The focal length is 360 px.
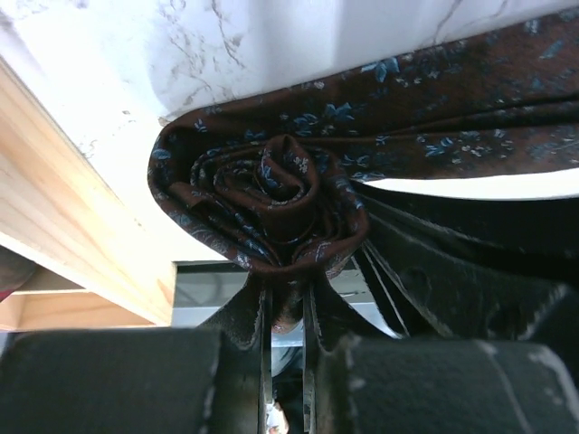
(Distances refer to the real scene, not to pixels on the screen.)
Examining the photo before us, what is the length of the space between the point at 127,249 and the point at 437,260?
0.542ft

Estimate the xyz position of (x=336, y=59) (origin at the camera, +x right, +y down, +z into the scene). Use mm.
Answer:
(13, -51, 113)

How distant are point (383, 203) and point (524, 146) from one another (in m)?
0.059

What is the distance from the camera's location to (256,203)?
11.8 centimetres

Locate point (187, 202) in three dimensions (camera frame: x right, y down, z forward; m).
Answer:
(-0.036, -0.006, 0.119)

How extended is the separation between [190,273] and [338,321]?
25.5 centimetres

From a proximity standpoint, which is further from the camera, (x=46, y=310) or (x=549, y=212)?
(x=46, y=310)

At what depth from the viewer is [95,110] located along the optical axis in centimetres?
13.0

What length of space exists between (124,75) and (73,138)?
4.6 cm

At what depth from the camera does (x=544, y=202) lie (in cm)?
9.1

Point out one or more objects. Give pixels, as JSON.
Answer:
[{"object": "dark brown tie", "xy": [271, 194]}]

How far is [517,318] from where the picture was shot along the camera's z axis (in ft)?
0.243

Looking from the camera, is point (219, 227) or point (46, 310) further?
point (46, 310)

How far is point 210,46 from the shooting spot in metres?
0.107

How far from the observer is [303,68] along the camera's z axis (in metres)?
0.116

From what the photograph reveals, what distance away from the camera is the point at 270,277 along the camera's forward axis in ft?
0.363

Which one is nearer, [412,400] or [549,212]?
[412,400]

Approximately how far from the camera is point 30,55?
10.8 centimetres
